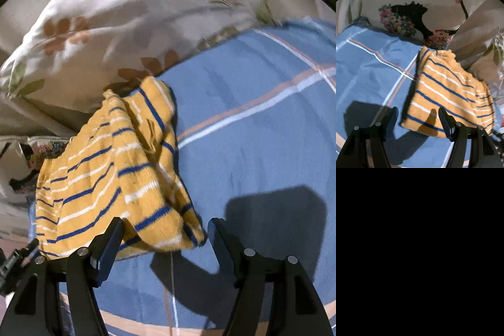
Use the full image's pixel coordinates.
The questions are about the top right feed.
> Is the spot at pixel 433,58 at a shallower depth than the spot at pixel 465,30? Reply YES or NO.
YES
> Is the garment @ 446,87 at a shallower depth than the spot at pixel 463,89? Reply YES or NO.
YES
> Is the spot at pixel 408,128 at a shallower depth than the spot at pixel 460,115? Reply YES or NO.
YES
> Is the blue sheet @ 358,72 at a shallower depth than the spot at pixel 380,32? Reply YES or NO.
YES
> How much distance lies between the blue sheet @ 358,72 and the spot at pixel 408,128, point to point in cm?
about 14.3cm
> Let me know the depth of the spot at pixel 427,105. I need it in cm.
about 12.6cm
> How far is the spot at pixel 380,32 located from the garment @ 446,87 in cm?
about 26.2cm
